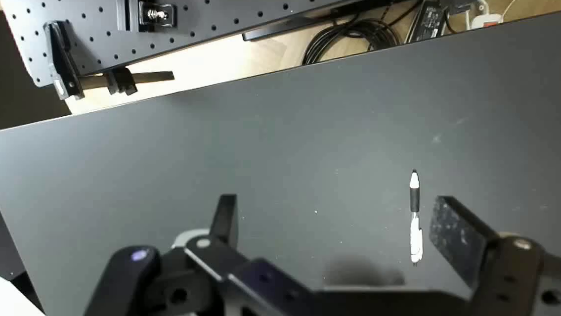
Prompt: At what distance from the camera does the surface at [228, 31] appear, in centimetres?
Response: 43.5 cm

Prompt: Tell me the distance from the viewpoint to the surface at [136, 231]. Report lengths in centimetres.
Response: 66.3 cm

Prompt: The surface at [233, 136] farther than the surface at [559, 71] by, in centimetres?
Response: 13.8 cm

Prompt: Estimate the distance from the camera to the surface at [162, 145]. Report lengths in centimetres.
Response: 58.7 cm

Prompt: depth of the surface at [407, 180]
Report lengths in centimetres.
Response: 48.5 cm

Prompt: the depth at the surface at [470, 149], in centimetres?
Response: 45.1 cm

Prompt: What's the as-the-crow-flies distance from the surface at [407, 180] to the surface at [233, 136], in centimetres?
Response: 25.3 cm

